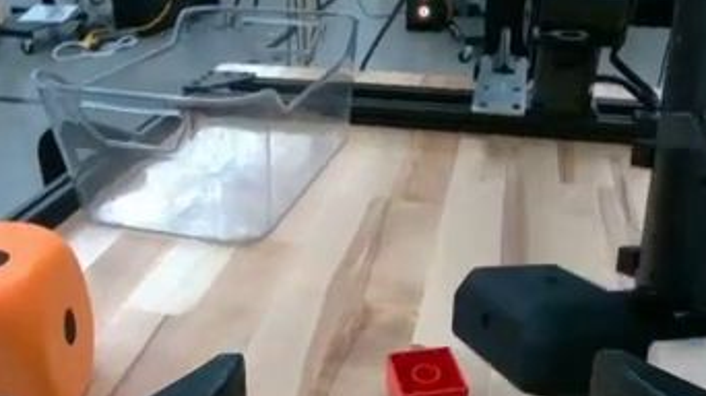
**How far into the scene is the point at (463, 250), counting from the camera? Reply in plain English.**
The point at (463, 250) sits about 0.448 m away.

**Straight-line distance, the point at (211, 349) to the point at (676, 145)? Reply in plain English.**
About 0.252 m apart.

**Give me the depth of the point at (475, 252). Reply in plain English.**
About 0.444 m.

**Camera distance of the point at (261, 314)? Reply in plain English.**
The point at (261, 314) sits about 0.389 m away.

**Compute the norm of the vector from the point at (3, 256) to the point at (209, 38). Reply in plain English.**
I'd say 0.437 m.

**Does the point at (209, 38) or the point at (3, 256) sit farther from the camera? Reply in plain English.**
The point at (209, 38) is more distant.

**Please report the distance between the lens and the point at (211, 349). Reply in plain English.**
Roughly 0.360 m.

